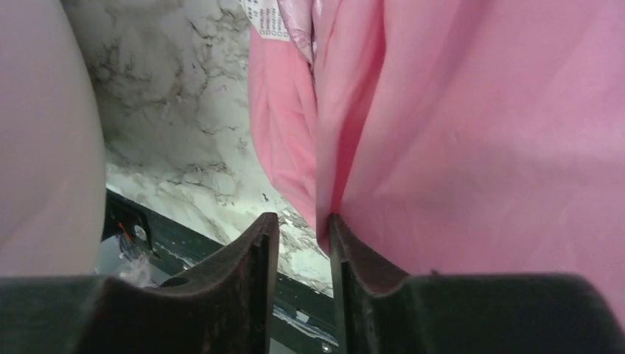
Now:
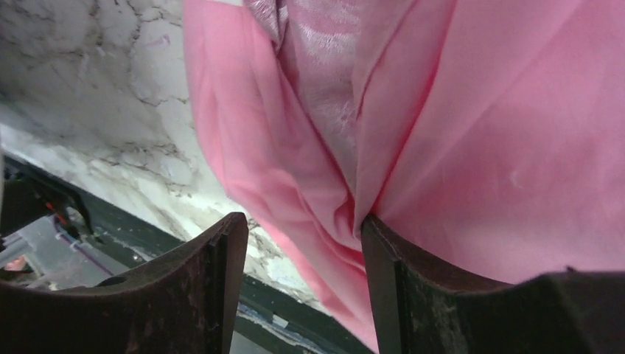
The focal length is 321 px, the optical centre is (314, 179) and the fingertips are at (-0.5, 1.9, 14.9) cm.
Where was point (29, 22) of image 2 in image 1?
[134, 83]
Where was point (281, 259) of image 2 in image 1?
[302, 251]
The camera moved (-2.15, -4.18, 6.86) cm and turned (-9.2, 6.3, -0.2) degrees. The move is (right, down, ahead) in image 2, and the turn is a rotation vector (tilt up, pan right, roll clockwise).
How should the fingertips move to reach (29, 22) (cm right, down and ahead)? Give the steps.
Same point in image 1: (134, 83)
Lens distortion: small
Corrected for the turn = (134, 83) rotated by (9.2, -6.3, 0.2) degrees = (70, 13)
Disparity in x = 70 - 29 = 41 px
Pixels from centre = 70 - 314 = -244 px
Depth = (focal length * move right - pixels from centre * move ahead) / disparity = (321 * (-2.15) - (-244) * 6.86) / 41 = (-690.15 - (-1673.84)) / 41 = 983.69 / 41 = 24.0 cm
Right of the camera ~ -21.6 cm
Down from the camera ~ -11.8 cm
From the fingertips = (right, down, depth) - fingertips = (-21.6, -11.8, 24.0) - (-0.5, 1.9, 14.9) = (-21.1, -13.7, 9.1) cm
Is that point where the fingertips would close? no
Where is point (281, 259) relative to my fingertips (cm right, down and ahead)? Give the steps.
Same point in image 1: (302, 251)
Lens distortion: small
Corrected for the turn = (302, 251) rotated by (9.2, -6.3, 0.2) degrees = (267, 199)
Disparity in y = 199 - 259 = -60 px
Pixels from centre = 199 - 179 = 20 px
Depth = (focal length * move down - pixels from centre * move ahead) / disparity = (321 * (-4.18) - 20 * 6.86) / (-60) = (-1341.78 - 137.2) / (-60) = -1478.98 / (-60) = 24.6 cm
Right of the camera = (x - centre x) * depth / focal length = (281 - 314) * 24.6 / 321 = -2.5 cm
Down from the camera = (y - centre y) * depth / focal length = (259 - 179) * 24.6 / 321 = 6.1 cm
From the fingertips = (right, down, depth) - fingertips = (-2.5, 6.1, 24.6) - (-0.5, 1.9, 14.9) = (-2.0, 4.2, 9.7) cm
Is that point where the fingertips would close? no
